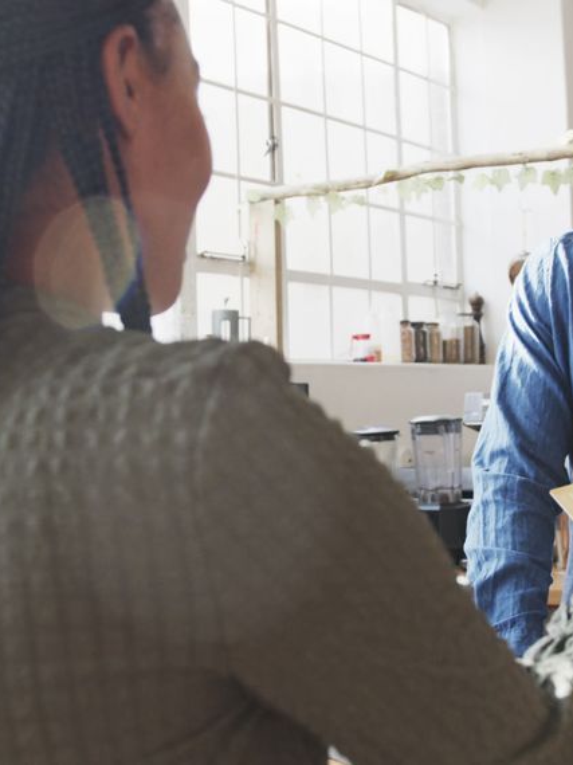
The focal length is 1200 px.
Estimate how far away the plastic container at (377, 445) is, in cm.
380.1
